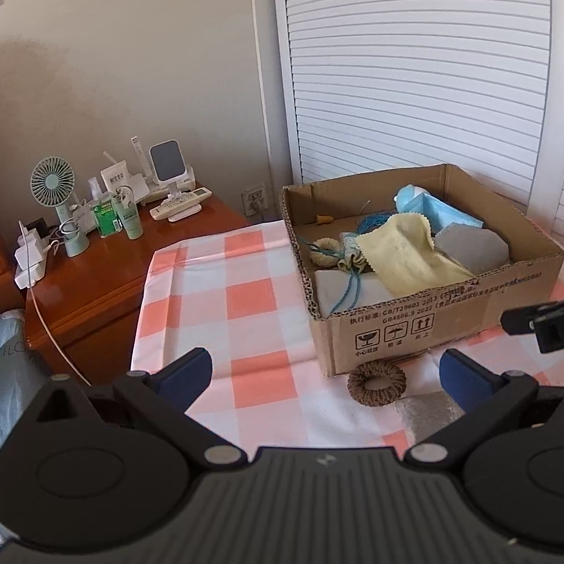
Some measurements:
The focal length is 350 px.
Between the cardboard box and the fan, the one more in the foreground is the cardboard box.
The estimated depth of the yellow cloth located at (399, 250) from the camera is 0.360 metres.
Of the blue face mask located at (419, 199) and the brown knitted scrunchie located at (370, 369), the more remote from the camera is the blue face mask.
